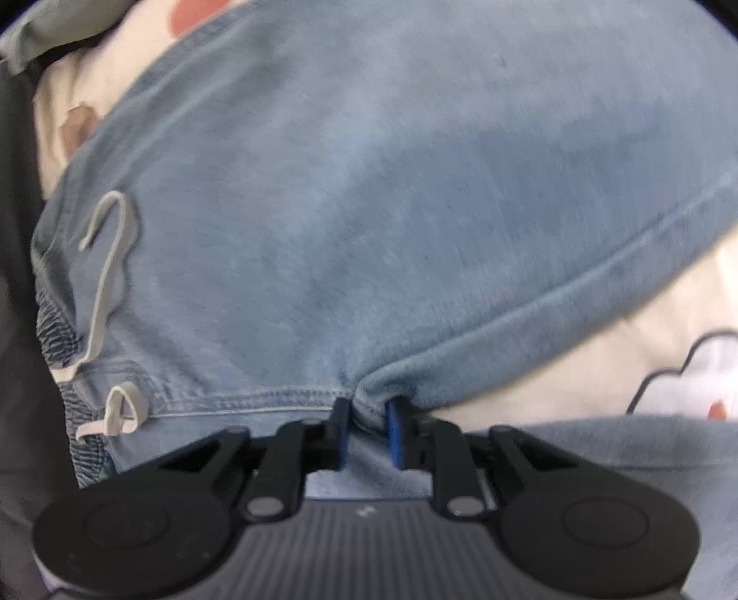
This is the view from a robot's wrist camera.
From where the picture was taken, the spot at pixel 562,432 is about 130 mm away.
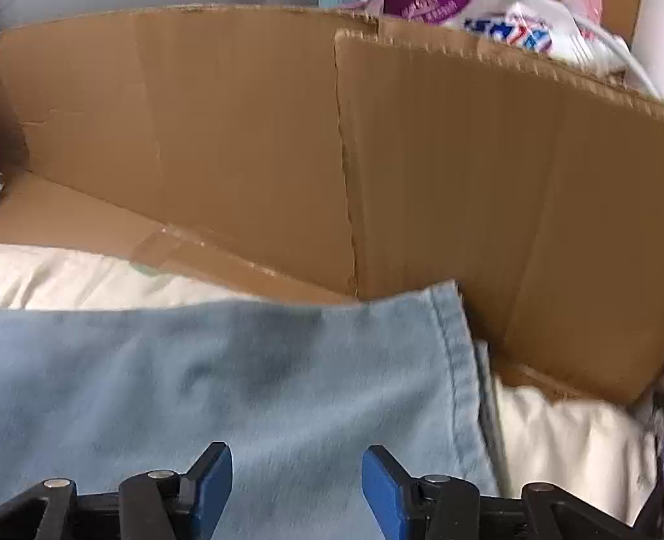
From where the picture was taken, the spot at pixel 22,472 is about 245 mm away.
